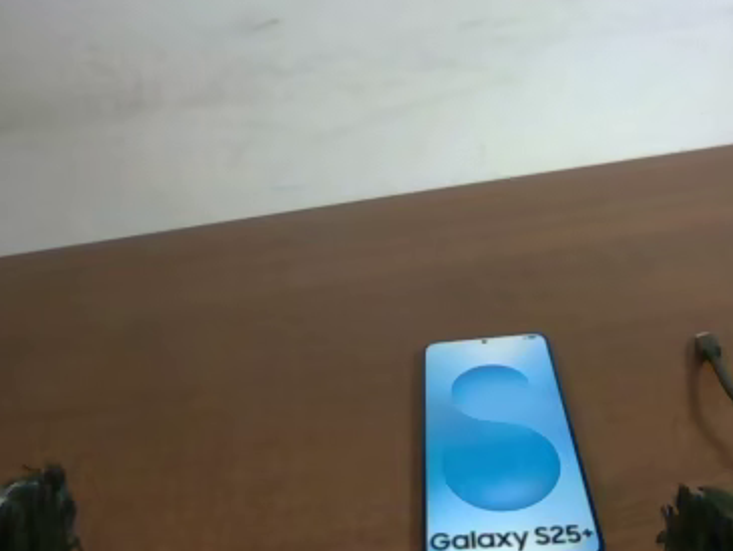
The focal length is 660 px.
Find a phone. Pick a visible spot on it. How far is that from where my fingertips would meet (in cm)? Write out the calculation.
Where the fingertips would meet: at (376, 515), depth ≈ 9.5 cm
Phone: at (513, 525), depth ≈ 28.6 cm
Ahead = object depth - fingertip depth = 28.6 - 9.5 = 19.1 cm
Right of the fingertips ≈ 5.8 cm
Down from the fingertips ≈ 7.2 cm
Straight-line distance = √(ahead² + right² + down²) = √(19.1² + 5.8² + 7.2²) = 21.2 cm
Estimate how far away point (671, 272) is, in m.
0.448
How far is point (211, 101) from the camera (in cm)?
56.4
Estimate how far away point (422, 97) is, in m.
0.576
